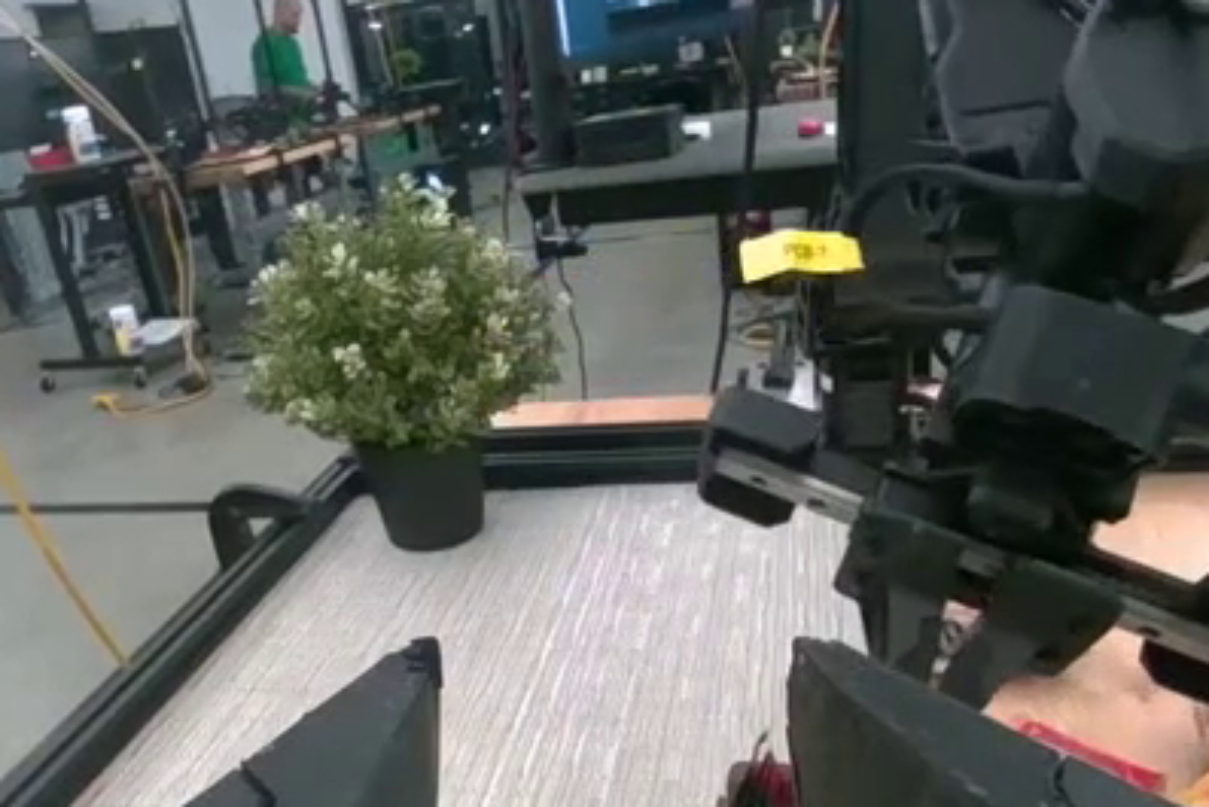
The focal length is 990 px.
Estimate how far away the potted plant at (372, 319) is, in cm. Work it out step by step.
Real span ≈ 16.1 cm
Edges: (287, 234), (485, 432)
Apparent span = √((485 - 287)² + (432 - 234)²) = 280 px
Depth = focal length · real span / apparent span = 990 · 16.1 / 280 = 56.9 cm
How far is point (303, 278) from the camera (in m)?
0.550
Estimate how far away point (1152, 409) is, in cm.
24.1
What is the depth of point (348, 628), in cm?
55.6
